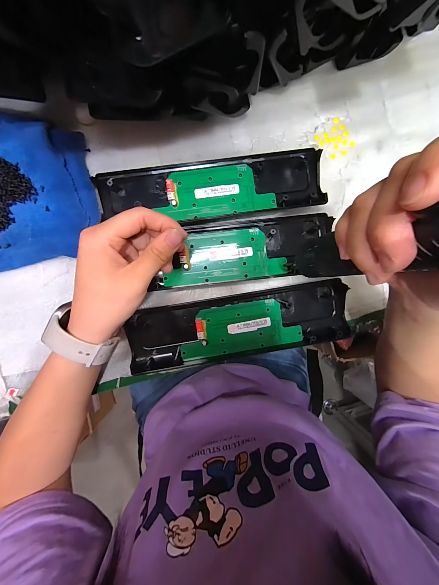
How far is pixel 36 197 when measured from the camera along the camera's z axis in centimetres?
26.0

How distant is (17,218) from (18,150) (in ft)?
0.236

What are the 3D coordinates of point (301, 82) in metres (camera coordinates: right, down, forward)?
(0.095, -0.244, 0.278)

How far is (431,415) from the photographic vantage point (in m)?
0.237

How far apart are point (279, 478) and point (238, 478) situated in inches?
1.57

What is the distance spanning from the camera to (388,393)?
0.919 feet

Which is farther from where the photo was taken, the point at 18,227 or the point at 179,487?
the point at 18,227

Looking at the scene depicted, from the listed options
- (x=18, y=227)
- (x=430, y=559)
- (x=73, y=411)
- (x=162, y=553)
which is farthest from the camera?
(x=18, y=227)

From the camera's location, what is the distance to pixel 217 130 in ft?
0.897

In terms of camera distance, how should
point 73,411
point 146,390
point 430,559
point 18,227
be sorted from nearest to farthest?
point 430,559 < point 73,411 < point 18,227 < point 146,390

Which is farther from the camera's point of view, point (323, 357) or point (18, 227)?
point (323, 357)

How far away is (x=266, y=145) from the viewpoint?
27.8 centimetres

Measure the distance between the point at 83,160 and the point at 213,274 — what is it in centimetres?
19.0

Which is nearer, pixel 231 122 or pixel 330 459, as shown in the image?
pixel 330 459

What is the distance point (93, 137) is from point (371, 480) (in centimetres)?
43.6

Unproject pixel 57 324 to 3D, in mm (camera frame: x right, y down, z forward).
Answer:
(-129, 25, 190)

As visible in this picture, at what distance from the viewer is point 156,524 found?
0.204 meters

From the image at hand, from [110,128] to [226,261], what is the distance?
200 mm

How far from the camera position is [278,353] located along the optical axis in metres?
0.476

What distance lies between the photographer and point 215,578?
0.167m

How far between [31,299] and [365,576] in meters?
0.362

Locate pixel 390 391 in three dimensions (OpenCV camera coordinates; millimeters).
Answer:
(202, 117, 281)

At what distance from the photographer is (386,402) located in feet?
0.892
